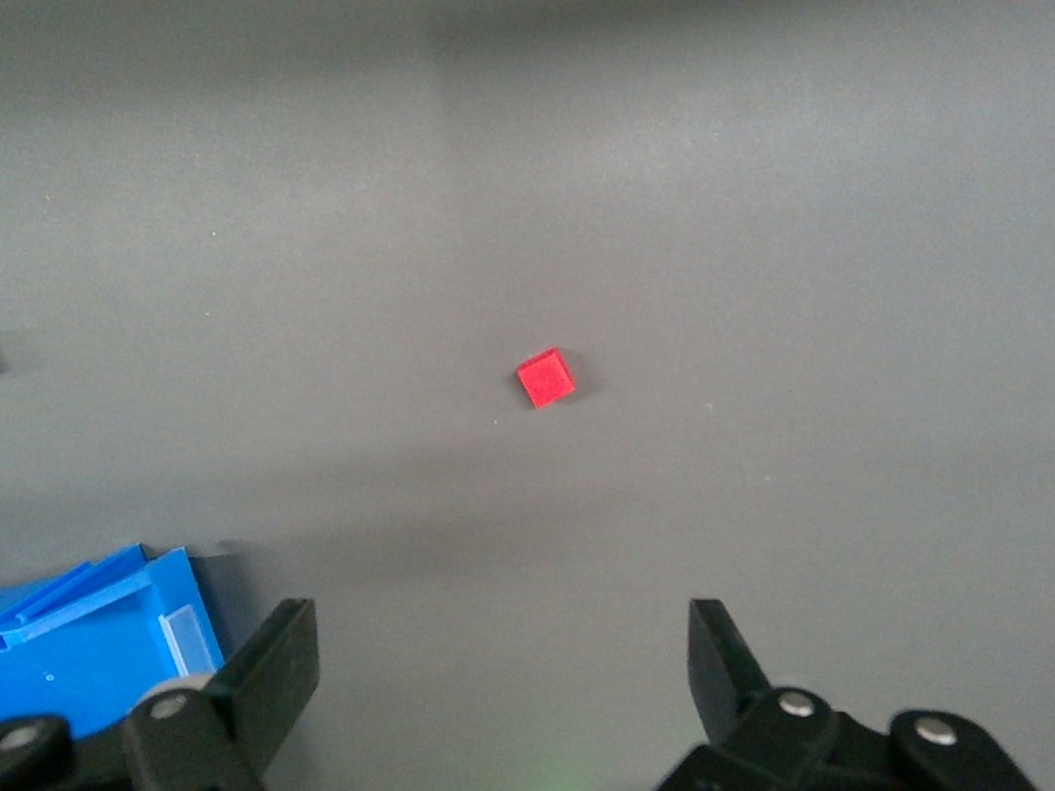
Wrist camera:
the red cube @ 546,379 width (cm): 4
